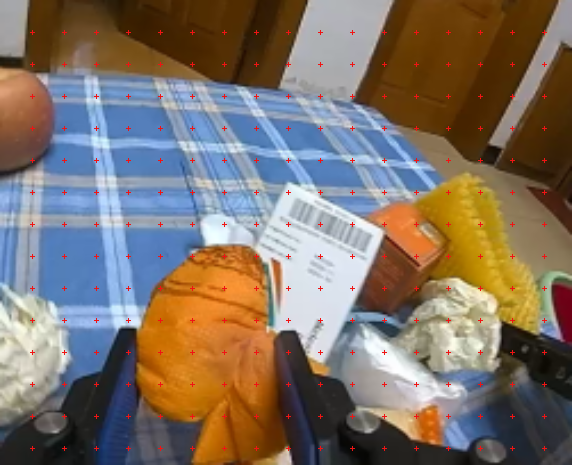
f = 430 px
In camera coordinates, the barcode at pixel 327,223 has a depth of 18.6 cm.
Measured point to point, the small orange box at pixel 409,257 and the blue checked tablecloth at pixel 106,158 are 20.4 cm apart.
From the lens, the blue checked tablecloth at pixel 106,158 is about 27.5 cm away.
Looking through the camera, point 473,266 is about 22.5 cm away.
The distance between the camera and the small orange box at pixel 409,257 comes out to 22.2 cm.
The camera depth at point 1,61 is 121.4 cm.
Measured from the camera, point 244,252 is 13.2 cm away.
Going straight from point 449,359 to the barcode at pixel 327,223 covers 8.8 cm.
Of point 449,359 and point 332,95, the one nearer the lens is point 449,359.
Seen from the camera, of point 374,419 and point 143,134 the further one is point 143,134.
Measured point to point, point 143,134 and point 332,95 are 158.9 cm apart.
